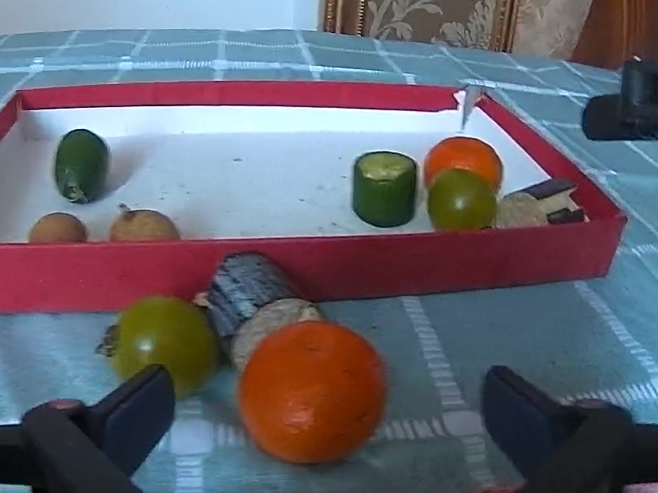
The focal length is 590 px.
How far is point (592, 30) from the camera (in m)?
1.117
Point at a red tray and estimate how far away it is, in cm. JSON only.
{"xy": [243, 160], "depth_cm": 33.5}
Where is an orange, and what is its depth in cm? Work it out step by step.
Position in the image: (314, 384)
Opposite edges: (238, 392), (385, 392)
Size in pixels = 385 - 238 = 147 px
Real size ≈ 4.1 cm
Distance from the camera = focal length × real size / size in pixels = 590 × 4.1 / 147 = 16.5 cm
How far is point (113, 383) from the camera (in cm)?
18.1
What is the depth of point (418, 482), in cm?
16.1
